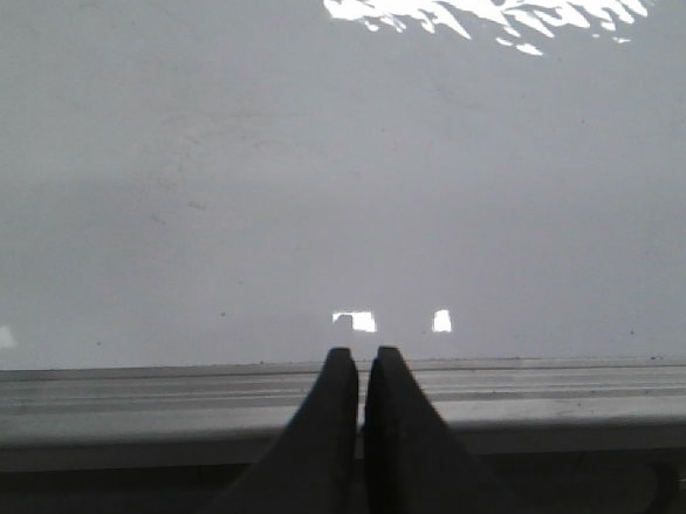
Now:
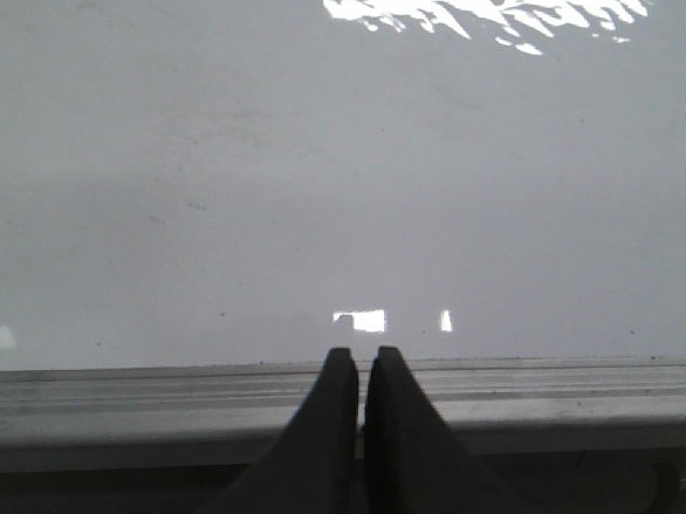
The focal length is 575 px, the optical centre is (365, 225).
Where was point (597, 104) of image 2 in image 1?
[598, 105]
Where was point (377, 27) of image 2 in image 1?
[378, 27]
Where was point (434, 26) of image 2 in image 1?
[435, 26]
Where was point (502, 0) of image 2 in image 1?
[503, 0]
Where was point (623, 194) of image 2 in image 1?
[623, 195]
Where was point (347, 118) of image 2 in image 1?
[347, 118]
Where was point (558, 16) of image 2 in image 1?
[559, 17]
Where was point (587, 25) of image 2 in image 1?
[587, 25]
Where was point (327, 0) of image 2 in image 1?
[327, 0]
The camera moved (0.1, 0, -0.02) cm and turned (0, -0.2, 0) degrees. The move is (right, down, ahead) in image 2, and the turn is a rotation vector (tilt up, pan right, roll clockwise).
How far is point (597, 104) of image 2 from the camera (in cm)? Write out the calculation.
In image 1: (598, 105)
Lens distortion: small
With the camera's turn undone = (598, 105) rotated by (0, 0.2, 0) degrees = (600, 105)
Parallax in x = 600 − 597 = 3 px, too small to triangulate
Estimated depth ≈ 23.0 cm
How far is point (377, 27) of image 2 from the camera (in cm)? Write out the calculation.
In image 1: (378, 27)
Lens distortion: small
With the camera's turn undone = (378, 27) rotated by (0, 0.2, 0) degrees = (380, 27)
Parallax in x = 380 − 377 = 3 px, too small to triangulate
Estimated depth ≈ 22.8 cm
